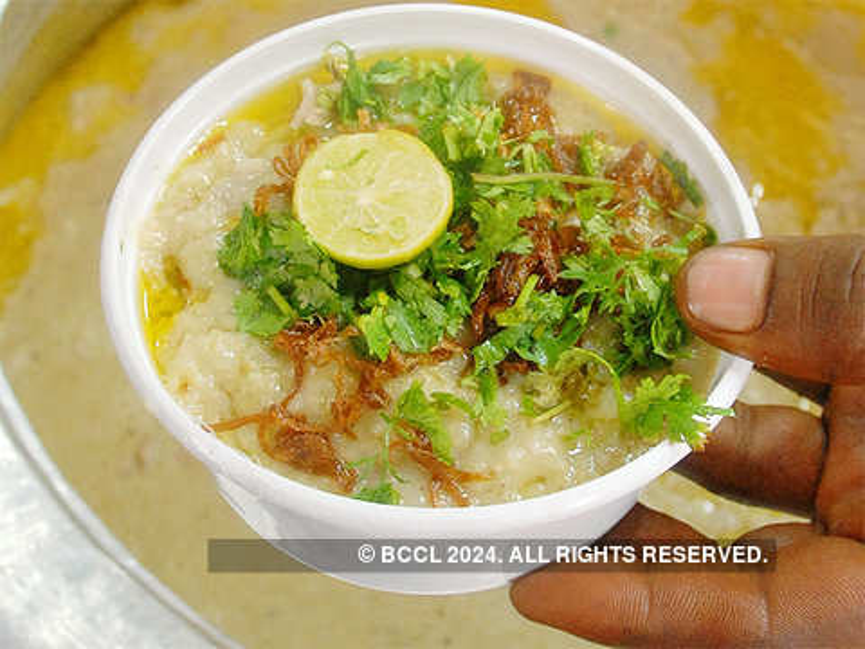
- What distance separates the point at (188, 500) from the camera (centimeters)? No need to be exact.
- 33 cm from the camera.
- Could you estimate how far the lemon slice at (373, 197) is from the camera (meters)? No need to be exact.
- The depth is 0.23 m.
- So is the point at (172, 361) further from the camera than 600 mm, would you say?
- No.
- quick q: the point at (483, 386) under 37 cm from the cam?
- Yes.
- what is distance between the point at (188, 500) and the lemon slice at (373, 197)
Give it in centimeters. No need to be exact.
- roughly 13 cm
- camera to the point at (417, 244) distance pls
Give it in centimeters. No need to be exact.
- It's roughly 23 cm from the lens.
